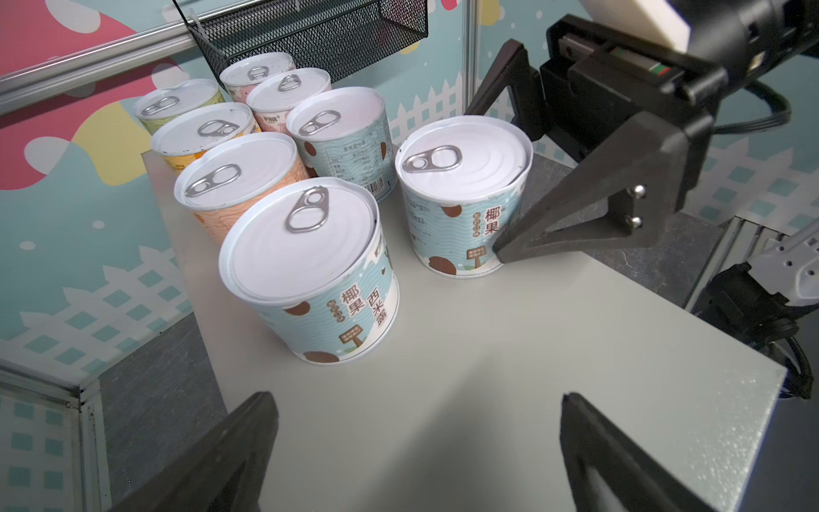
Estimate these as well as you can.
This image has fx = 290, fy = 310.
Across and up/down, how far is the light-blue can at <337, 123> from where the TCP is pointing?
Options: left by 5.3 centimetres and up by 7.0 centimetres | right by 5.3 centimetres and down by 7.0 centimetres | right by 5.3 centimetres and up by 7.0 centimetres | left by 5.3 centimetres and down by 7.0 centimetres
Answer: left by 5.3 centimetres and up by 7.0 centimetres
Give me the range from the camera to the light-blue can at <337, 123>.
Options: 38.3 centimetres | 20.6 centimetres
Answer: 20.6 centimetres
